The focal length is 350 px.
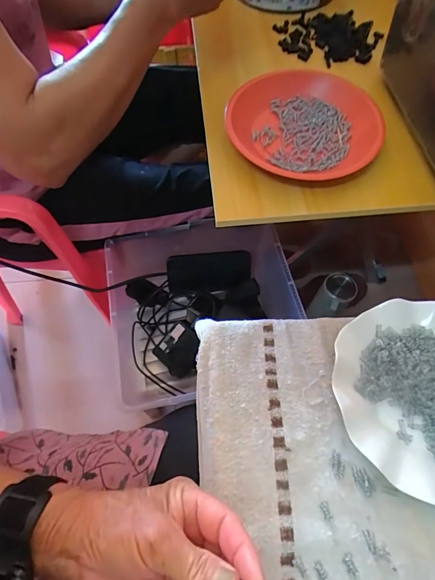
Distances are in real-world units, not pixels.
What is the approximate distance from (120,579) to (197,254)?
52.0cm

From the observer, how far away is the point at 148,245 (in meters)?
0.63

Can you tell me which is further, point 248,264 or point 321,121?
point 248,264

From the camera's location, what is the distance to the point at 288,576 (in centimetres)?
28.5

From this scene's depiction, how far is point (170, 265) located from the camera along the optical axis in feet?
2.22

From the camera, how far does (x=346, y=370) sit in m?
0.34

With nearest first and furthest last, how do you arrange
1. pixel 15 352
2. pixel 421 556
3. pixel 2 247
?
1. pixel 421 556
2. pixel 2 247
3. pixel 15 352

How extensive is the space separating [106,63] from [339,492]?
0.46 m

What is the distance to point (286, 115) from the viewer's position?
18.71 inches

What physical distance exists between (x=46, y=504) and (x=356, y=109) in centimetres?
53.8

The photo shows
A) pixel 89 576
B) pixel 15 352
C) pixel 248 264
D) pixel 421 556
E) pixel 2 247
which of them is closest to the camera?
pixel 89 576

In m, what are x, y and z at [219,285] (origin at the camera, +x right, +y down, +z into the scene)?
(0.004, -0.009, 0.700)

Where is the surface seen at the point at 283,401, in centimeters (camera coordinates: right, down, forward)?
(6.4, 10.9, 34.5)

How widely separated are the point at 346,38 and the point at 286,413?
1.850ft

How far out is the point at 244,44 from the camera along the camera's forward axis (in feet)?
1.85

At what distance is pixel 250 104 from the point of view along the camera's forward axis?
47.4cm

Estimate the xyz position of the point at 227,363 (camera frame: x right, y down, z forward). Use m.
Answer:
(0.010, 0.075, 0.358)

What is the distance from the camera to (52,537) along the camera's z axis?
9.37 inches

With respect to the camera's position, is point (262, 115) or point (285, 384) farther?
point (262, 115)

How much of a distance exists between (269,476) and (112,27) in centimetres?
47.5

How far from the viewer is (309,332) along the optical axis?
1.238 ft

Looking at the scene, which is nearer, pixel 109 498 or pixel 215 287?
pixel 109 498

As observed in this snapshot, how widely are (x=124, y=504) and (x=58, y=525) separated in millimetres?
46
